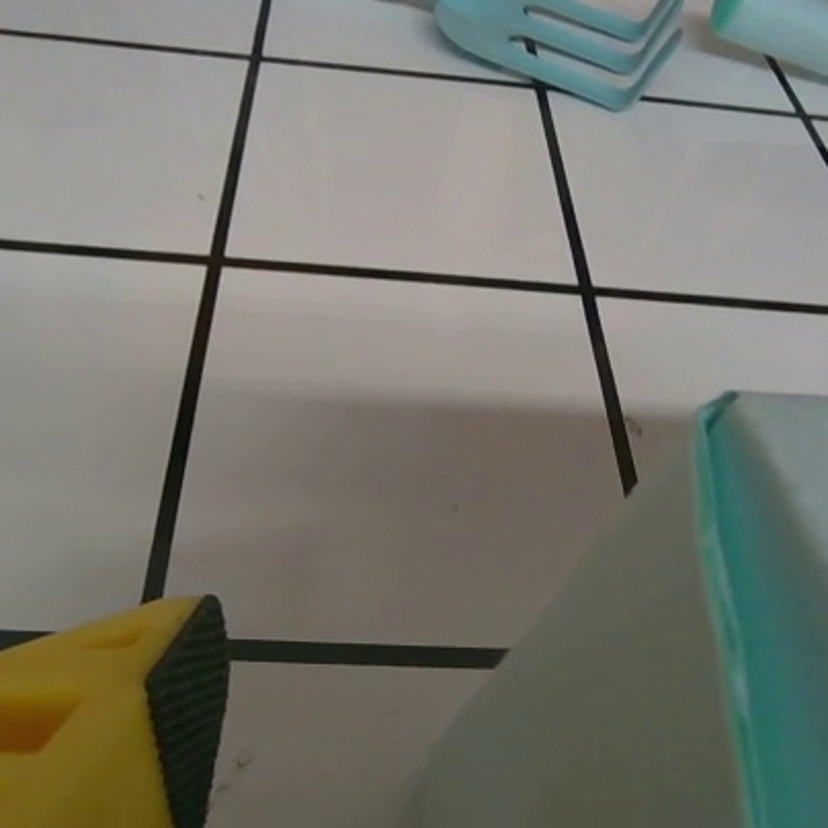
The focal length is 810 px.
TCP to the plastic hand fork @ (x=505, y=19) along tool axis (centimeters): 25.6
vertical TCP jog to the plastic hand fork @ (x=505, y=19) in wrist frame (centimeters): up by 4.5
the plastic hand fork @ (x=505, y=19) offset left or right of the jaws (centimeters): right by 3.7
